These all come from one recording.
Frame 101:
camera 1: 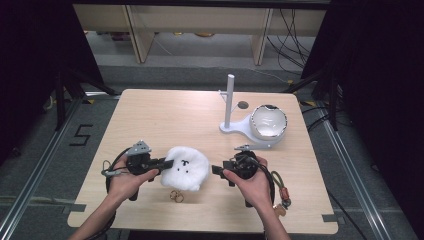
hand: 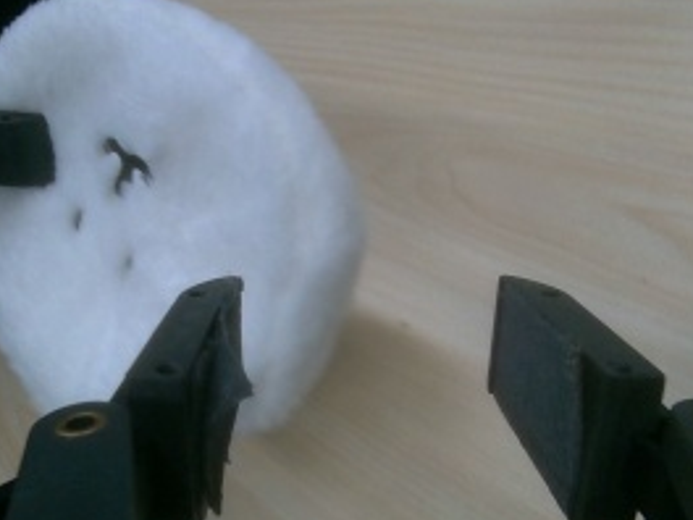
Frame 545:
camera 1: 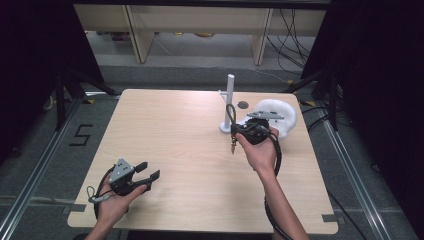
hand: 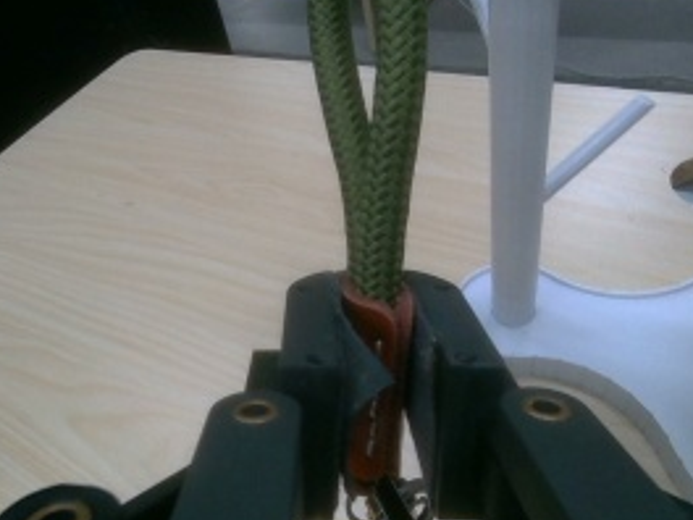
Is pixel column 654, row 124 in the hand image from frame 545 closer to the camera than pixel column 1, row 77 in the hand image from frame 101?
no
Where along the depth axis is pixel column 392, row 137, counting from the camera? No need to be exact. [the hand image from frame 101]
approximately 258 millimeters
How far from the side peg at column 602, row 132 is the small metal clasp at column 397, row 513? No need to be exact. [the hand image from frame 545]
approximately 175 millimeters
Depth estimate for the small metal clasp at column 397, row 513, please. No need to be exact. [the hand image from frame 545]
approximately 91 millimeters
